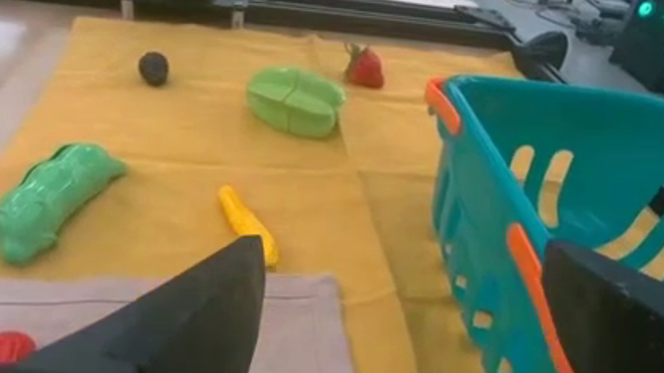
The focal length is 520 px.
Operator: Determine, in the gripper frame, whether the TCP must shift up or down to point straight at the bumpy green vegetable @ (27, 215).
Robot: down
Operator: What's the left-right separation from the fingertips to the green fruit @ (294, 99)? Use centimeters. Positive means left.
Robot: 5.1
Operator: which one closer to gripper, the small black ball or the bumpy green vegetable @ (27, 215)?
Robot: bumpy green vegetable
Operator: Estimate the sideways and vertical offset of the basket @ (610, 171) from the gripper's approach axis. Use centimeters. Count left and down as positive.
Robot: [-15.3, 5.1]
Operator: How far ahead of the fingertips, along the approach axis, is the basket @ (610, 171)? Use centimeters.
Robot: 21.5
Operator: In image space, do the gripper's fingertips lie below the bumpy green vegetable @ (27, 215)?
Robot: yes
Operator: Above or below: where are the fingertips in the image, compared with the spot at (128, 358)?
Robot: above
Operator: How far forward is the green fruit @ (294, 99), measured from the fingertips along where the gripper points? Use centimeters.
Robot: 26.9
